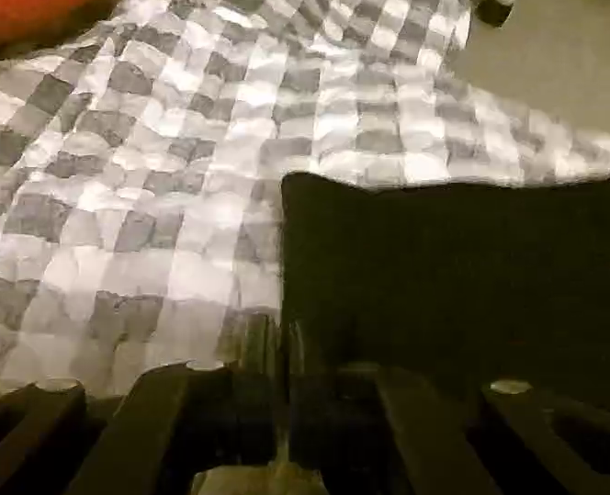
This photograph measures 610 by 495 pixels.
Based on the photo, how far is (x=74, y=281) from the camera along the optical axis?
7.25 inches

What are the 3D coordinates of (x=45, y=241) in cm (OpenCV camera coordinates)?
(-7.6, -0.1, 19.2)

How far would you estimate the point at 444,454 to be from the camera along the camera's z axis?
0.262 feet

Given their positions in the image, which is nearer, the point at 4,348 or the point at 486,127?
the point at 4,348

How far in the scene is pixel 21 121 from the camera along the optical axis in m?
0.24

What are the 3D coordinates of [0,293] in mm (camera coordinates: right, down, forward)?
(-85, 14, 179)

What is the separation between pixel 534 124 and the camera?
0.31 metres

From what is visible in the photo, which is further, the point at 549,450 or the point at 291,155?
the point at 291,155

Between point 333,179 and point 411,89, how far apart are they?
8.9 cm

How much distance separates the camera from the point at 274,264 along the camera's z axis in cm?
19.7

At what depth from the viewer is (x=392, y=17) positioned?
0.44 metres

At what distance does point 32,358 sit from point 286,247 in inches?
3.01

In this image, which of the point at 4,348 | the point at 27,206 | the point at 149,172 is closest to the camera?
the point at 4,348

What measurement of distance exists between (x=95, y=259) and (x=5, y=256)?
0.089 ft

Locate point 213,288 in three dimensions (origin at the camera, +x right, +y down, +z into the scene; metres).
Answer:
(-0.025, 0.012, 0.189)

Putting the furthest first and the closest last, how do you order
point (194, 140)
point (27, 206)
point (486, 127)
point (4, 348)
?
point (486, 127) > point (194, 140) > point (27, 206) > point (4, 348)

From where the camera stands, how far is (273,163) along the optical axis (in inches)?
9.65

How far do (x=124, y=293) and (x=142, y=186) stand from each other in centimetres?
4.7

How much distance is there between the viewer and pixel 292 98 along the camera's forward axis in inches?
11.42

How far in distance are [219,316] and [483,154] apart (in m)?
0.14

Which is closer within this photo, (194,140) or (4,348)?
(4,348)

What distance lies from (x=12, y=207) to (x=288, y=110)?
4.94 inches

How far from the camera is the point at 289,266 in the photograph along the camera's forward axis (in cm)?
19.1
